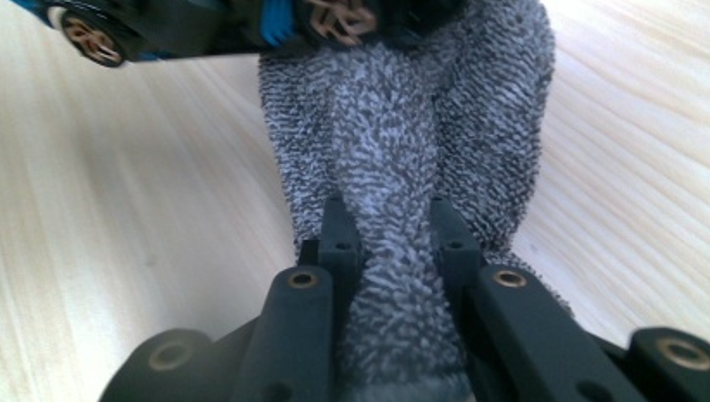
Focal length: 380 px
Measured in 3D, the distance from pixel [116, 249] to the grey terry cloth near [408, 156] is 15.7 cm.
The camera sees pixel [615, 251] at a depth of 14.0 cm.
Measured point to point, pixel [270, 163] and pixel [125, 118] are 10.3 cm apart.
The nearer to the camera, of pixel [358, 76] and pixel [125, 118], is pixel [358, 76].
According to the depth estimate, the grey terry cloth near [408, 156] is 8.8 cm from the camera.
